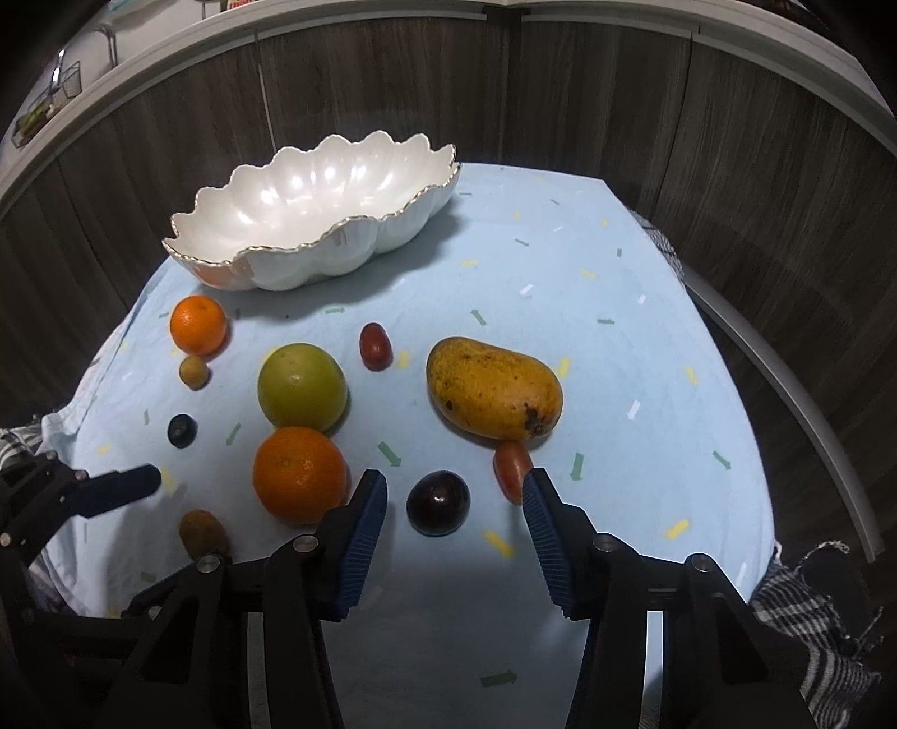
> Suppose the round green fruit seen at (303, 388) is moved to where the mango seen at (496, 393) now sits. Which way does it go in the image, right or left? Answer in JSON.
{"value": "right"}
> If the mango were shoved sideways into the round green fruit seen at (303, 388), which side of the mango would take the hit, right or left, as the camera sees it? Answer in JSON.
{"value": "left"}
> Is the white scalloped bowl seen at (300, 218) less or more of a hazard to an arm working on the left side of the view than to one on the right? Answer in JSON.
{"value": "more"}
